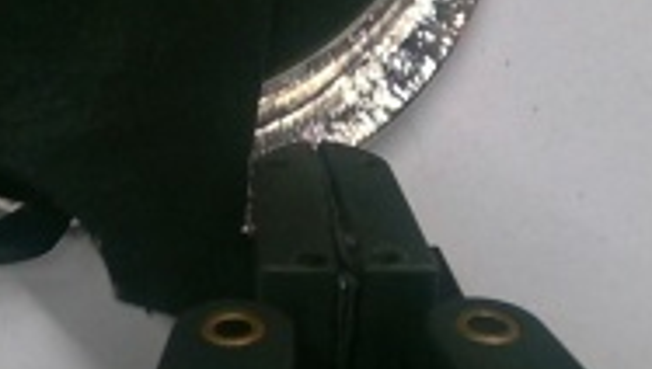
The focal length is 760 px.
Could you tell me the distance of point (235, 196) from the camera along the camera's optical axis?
91 millimetres

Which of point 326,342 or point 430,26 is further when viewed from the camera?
point 430,26

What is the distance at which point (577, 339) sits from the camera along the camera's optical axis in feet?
0.394

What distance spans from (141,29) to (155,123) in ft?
0.049

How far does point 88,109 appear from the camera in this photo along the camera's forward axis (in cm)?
9.1

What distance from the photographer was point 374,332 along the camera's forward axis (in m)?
0.074

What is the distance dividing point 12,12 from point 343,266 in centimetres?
5.5

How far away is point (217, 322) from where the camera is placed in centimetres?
6.8

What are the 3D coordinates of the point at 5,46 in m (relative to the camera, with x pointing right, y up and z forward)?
(-0.040, 0.017, 0.090)

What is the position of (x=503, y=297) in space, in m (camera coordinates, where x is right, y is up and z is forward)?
(0.027, -0.017, 0.121)

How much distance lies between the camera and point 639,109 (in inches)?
5.69

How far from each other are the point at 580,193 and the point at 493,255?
21 millimetres

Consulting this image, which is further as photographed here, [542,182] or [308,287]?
[542,182]

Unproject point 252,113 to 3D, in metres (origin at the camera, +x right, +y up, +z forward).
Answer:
(-0.010, 0.009, 0.097)

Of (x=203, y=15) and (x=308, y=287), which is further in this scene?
(x=203, y=15)

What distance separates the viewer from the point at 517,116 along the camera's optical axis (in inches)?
5.43

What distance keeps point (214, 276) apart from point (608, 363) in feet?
0.216

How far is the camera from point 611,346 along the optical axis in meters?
0.121

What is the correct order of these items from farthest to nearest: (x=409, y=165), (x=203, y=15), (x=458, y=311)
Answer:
(x=409, y=165), (x=203, y=15), (x=458, y=311)

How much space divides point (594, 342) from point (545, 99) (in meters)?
0.045

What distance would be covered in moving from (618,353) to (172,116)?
76 mm

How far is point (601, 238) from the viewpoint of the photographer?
13.0 centimetres

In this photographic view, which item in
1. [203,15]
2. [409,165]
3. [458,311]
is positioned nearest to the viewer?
[458,311]
